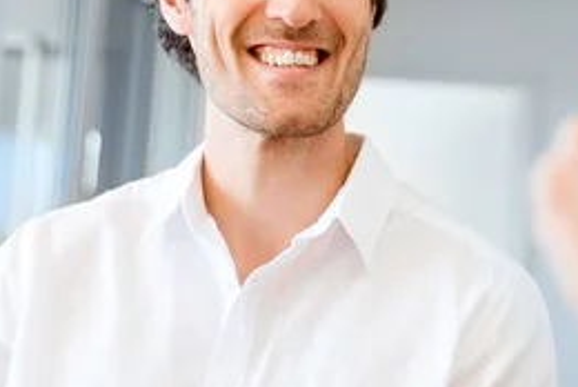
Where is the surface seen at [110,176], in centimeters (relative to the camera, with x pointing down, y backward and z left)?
(-6, -503, 63)

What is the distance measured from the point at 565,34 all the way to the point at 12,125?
331 centimetres

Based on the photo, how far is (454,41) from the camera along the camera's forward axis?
6.61 metres

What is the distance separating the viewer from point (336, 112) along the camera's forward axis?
1.40 m

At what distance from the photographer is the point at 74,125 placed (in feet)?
14.7

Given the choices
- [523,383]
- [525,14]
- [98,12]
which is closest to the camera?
[523,383]

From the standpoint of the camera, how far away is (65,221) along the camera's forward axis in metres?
1.42

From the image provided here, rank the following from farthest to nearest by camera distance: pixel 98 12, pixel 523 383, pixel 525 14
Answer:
pixel 525 14 → pixel 98 12 → pixel 523 383

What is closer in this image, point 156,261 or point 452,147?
point 156,261

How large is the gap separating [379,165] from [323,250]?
0.12 metres

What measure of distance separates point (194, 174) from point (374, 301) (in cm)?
23

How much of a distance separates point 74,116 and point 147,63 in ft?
3.13

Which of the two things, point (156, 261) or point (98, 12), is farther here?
point (98, 12)

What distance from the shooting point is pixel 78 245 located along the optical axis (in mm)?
1402

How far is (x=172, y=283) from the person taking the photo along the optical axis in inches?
53.9

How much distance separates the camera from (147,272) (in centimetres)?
138

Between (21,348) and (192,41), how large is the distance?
418 millimetres

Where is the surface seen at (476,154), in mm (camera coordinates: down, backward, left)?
(-193, -6894, -931)

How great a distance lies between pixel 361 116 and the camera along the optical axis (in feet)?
23.5

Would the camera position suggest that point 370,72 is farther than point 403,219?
Yes

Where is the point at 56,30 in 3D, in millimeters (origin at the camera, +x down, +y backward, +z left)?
(-505, -4404, 714)

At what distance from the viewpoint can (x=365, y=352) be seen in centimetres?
130

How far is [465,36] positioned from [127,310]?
5406mm
